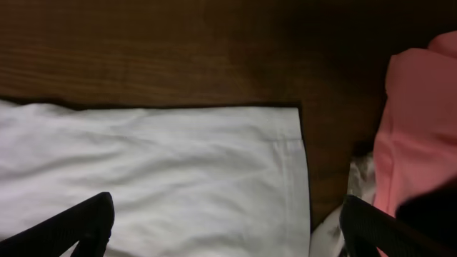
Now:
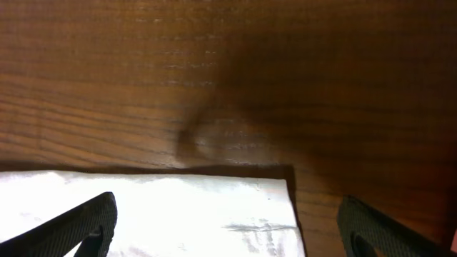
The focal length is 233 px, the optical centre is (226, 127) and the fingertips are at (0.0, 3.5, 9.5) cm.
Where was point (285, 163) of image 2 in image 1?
[297, 98]
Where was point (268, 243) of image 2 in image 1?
[284, 149]
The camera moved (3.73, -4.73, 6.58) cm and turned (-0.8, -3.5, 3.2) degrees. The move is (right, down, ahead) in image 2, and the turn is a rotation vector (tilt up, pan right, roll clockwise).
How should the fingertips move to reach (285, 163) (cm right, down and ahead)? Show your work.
Same point in image 1: (297, 98)
Lens distortion: small
Corrected for the turn = (297, 98) rotated by (0.8, 3.5, -3.2) degrees = (311, 90)
Parallax in y = 90 - 163 = -73 px
Pixels from centre = 90 - 127 = -37 px
Depth = (focal length * move down - pixels from centre * move ahead) / parallax = (233 * (-4.73) - (-37) * 6.58) / (-73) = (-1102.09 - (-243.46)) / (-73) = -858.63 / (-73) = 11.8 cm
Right of the camera = (x - centre x) * depth / focal length = (285 - 226) * 11.8 / 233 = 3.0 cm
Down from the camera = (y - centre y) * depth / focal length = (163 - 127) * 11.8 / 233 = 1.8 cm
Offset = (right, down, depth) - fingertips = (3.0, 1.8, 11.8) - (0.0, 3.5, 9.5) = (3.0, -1.7, 2.3) cm
Between the fingers? no
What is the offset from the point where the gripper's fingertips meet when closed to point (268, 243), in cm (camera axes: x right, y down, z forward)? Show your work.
Same point in image 1: (284, 149)
Lens distortion: small
Corrected for the turn = (284, 149) rotated by (0.8, 3.5, -3.2) degrees = (300, 142)
Parallax in y = 142 - 243 = -101 px
Pixels from centre = 142 - 127 = 15 px
Depth = (focal length * move down - pixels from centre * move ahead) / parallax = (233 * (-4.73) - 15 * 6.58) / (-101) = (-1102.09 - 98.7) / (-101) = -1200.79 / (-101) = 11.9 cm
Right of the camera = (x - centre x) * depth / focal length = (268 - 226) * 11.9 / 233 = 2.1 cm
Down from the camera = (y - centre y) * depth / focal length = (243 - 127) * 11.9 / 233 = 5.9 cm
Offset = (right, down, depth) - fingertips = (2.1, 5.9, 11.9) - (0.0, 3.5, 9.5) = (2.1, 2.4, 2.4) cm
Between the fingers? no
